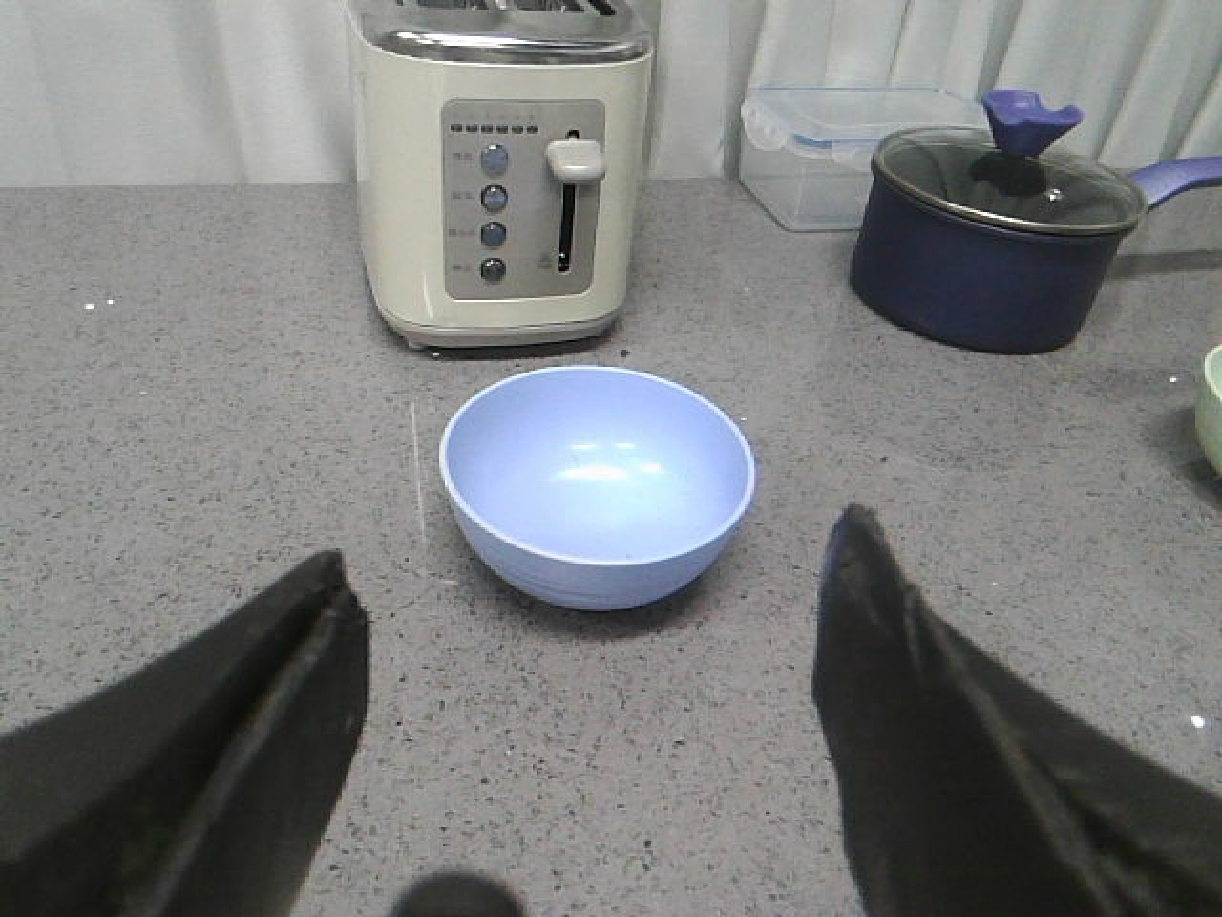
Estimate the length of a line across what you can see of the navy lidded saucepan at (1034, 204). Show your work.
Real span ≈ 15.4 cm
Endpoints: (984, 350), (1068, 106)
Span in pixels = √((1068 - 984)² + (350 - 106)²) = 258 px
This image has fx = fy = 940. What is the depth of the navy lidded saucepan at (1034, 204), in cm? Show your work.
Depth = focal length · real span / span in pixels = 940 · 15.4 / 258 = 56.1 cm
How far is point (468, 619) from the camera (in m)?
0.39
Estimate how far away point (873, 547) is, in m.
0.11
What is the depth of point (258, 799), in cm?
8.4
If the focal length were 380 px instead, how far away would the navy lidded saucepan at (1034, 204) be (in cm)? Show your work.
Depth = focal length · real span / span in pixels = 380 · 15.4 / 258 = 22.7 cm
